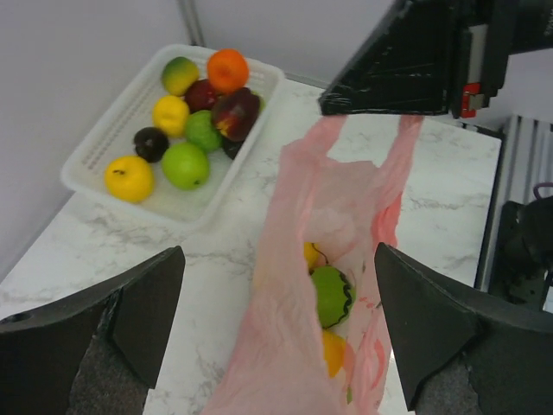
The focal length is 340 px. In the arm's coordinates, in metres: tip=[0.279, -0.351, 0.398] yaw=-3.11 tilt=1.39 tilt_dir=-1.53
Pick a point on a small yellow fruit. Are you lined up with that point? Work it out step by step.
Small yellow fruit: at (333, 343)
Spot straight below the gripper: (301, 353)
Gap right in the picture ≈ 0.042 m
Gap up in the picture ≈ 0.006 m
Picture right, in the arm's axes = (cos(yaw), sin(yaw)) = (cos(-3.11), sin(-3.11)) = (-1.000, -0.032)
Picture up, in the arm's axes = (-sin(yaw), cos(yaw)) = (0.032, -1.000)
Move = gap right · picture right + gap up · picture up = 0.042 · (-1.000, -0.032) + 0.006 · (0.032, -1.000) = (-0.042, -0.007) m
New position = tip + move = (0.279, -0.351) + (-0.042, -0.007) = (0.237, -0.358) m
Distance to move = √((-0.042)² + (-0.007)²) = 0.043 m
Lined up (within 0.02 m)? 0.043 ≥ 0.02, so no
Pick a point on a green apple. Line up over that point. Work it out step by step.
Green apple: at (185, 163)
Spot straight below the gripper: (301, 353)
Gap right in the picture ≈ -0.178 m
Gap up in the picture ≈ 0.279 m
Picture right, in the arm's axes = (cos(yaw), sin(yaw)) = (cos(-3.11), sin(-3.11)) = (-1.000, -0.032)
Picture up, in the arm's axes = (-sin(yaw), cos(yaw)) = (0.032, -1.000)
Move = gap right · picture right + gap up · picture up = -0.178 · (-1.000, -0.032) + 0.279 · (0.032, -1.000) = (0.187, -0.273) m
New position = tip + move = (0.279, -0.351) + (0.187, -0.273) = (0.466, -0.624) m
Distance to move = √(0.187² + (-0.273)²) = 0.331 m
Already lined up (within 0.02 m)? 0.331 ≥ 0.02, so no
